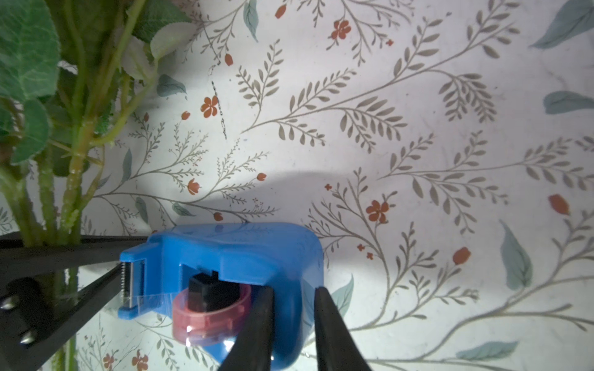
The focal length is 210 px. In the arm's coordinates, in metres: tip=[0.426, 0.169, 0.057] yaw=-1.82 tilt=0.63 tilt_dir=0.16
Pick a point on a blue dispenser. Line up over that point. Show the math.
Blue dispenser: pixel (231, 254)
Spot straight below the gripper: (295, 300)
Error right in the picture ≈ -0.030 m
Error up in the picture ≈ 0.019 m
Picture right, in the arm's axes = (cos(yaw), sin(yaw)) = (cos(-1.82), sin(-1.82)) = (-0.247, -0.969)
Picture up, in the arm's axes = (-sin(yaw), cos(yaw)) = (0.969, -0.247)
Move = error right × picture right + error up × picture up = -0.030 × (-0.247, -0.969) + 0.019 × (0.969, -0.247) = (0.026, 0.024) m
New position = tip + move = (0.426, 0.169) + (0.026, 0.024) = (0.452, 0.193) m
Distance to move = √(0.026² + 0.024²) = 0.035 m
Lined up before the move (within 0.02 m)? 0.035 ≥ 0.02, so no
